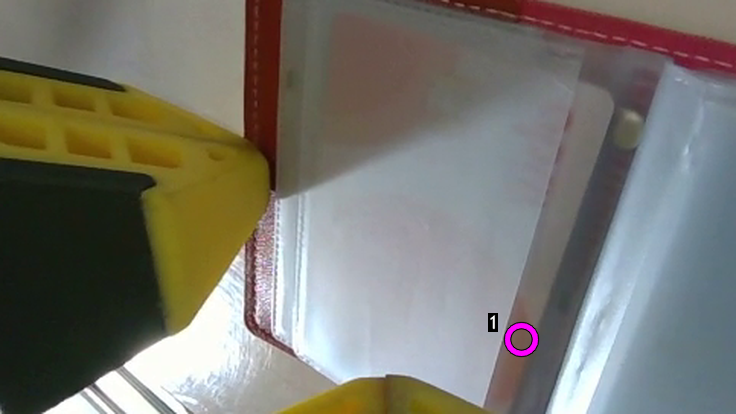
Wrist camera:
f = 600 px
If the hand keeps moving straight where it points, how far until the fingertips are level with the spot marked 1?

2.1 centimetres.

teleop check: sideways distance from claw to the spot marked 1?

2.6 centimetres right.

